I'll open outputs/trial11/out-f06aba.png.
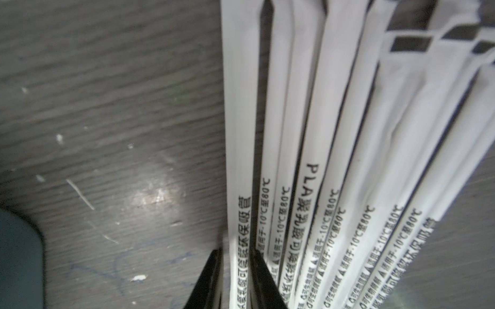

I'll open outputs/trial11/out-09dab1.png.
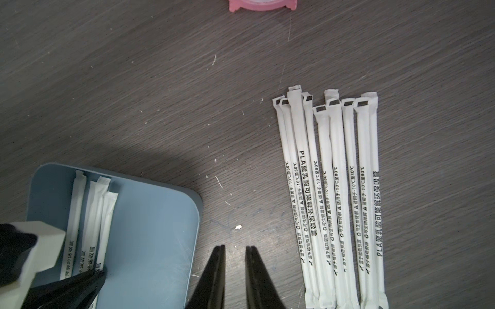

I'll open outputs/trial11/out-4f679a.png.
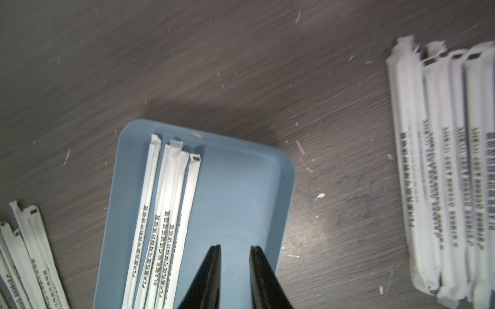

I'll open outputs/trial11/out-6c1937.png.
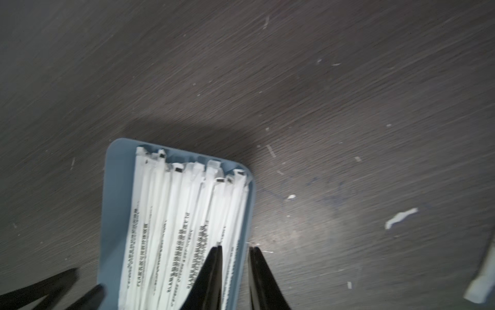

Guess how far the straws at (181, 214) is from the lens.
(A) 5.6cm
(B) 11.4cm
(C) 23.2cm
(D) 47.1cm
(C) 23.2cm
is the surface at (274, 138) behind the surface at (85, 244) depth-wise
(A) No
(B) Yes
(A) No
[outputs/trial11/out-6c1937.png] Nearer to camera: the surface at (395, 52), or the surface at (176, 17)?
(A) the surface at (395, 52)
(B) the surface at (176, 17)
(A) the surface at (395, 52)
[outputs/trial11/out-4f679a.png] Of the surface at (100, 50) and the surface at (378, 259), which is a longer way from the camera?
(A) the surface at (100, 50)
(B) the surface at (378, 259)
(A) the surface at (100, 50)
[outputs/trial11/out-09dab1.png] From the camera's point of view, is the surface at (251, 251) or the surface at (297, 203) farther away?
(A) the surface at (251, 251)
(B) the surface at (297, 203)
(B) the surface at (297, 203)
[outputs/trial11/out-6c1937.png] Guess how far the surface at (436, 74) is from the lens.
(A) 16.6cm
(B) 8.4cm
(A) 16.6cm
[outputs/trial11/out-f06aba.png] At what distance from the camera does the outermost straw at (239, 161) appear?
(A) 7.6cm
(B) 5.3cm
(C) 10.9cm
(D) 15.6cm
(A) 7.6cm
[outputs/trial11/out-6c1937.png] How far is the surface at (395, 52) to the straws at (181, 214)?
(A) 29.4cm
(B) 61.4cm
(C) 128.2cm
(A) 29.4cm
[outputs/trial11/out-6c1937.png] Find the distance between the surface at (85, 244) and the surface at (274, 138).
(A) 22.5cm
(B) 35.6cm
(B) 35.6cm
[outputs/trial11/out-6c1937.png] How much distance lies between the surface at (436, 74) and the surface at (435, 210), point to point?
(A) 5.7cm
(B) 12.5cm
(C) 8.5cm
(B) 12.5cm
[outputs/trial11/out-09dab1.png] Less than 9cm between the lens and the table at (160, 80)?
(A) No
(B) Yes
(A) No
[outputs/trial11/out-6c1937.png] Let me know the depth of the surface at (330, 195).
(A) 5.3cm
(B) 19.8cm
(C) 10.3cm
(B) 19.8cm
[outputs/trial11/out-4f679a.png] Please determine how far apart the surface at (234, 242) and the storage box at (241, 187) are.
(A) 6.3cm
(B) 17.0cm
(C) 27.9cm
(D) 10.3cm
(A) 6.3cm
